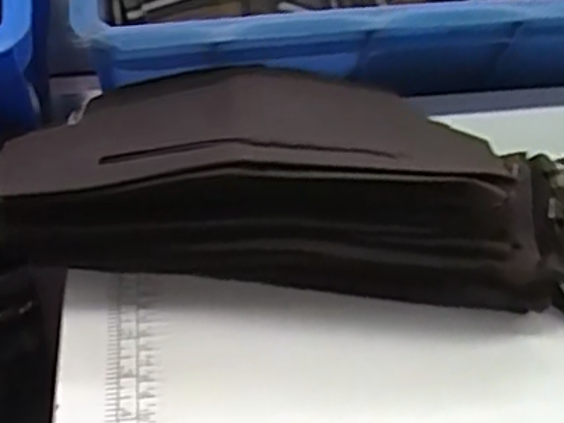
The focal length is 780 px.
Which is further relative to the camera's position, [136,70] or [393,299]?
[136,70]

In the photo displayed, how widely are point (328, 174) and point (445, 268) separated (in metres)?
0.074

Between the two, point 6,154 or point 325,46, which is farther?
point 325,46

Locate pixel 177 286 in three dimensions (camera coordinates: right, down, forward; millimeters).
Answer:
(-57, 41, 427)

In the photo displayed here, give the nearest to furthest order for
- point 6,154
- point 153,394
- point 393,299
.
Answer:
1. point 153,394
2. point 393,299
3. point 6,154

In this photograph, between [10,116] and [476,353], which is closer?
[476,353]

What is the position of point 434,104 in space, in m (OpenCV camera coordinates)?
(0.117, -0.082, 0.600)

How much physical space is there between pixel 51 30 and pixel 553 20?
1.441 ft

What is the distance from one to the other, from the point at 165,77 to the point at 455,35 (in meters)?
0.212

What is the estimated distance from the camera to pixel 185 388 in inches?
14.75

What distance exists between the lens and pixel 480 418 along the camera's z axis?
1.226 ft

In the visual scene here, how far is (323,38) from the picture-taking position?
0.548 metres

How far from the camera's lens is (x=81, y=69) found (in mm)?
741

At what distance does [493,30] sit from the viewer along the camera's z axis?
57.2 centimetres

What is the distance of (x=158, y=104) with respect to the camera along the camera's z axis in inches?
20.31

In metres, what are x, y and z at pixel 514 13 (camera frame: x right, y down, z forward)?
(0.166, -0.142, 0.560)

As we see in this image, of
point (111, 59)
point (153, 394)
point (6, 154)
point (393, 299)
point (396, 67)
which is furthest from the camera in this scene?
point (396, 67)

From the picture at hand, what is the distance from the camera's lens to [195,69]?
1.823 ft

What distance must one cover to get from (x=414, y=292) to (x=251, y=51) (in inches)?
9.01

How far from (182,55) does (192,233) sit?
190mm

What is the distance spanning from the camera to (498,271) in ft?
1.266

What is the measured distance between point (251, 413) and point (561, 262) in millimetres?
177

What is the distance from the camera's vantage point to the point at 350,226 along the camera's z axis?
0.392 meters
